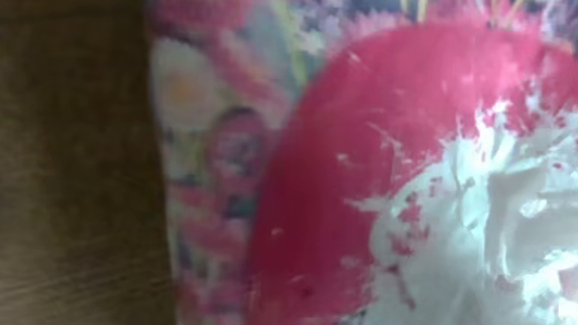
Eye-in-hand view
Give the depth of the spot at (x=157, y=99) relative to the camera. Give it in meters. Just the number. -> 0.12
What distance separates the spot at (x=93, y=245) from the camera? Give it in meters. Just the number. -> 0.12
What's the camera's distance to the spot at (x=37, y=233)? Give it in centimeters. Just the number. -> 12
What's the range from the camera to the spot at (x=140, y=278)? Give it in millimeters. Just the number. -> 129
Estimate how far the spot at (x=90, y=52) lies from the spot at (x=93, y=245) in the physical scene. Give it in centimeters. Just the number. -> 5
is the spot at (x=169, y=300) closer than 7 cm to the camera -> no
